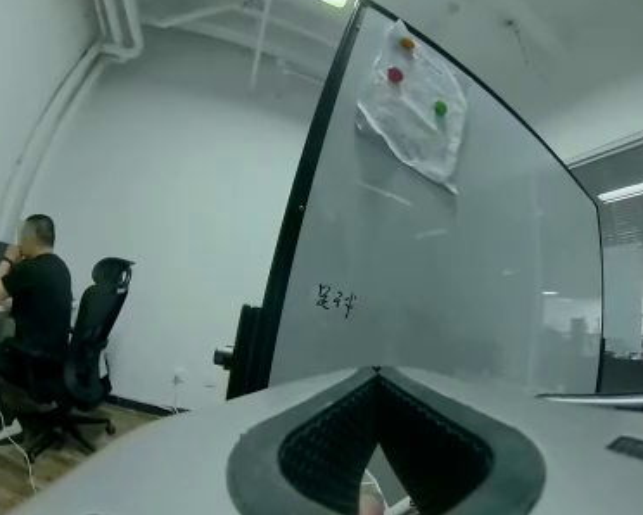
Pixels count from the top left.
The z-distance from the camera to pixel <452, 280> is three hundred sixty millimetres.
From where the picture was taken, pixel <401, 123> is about three hundred fifty-two millimetres away.
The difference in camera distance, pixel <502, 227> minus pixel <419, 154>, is sixty-three millimetres.
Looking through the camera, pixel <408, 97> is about three hundred sixty-four millimetres away.
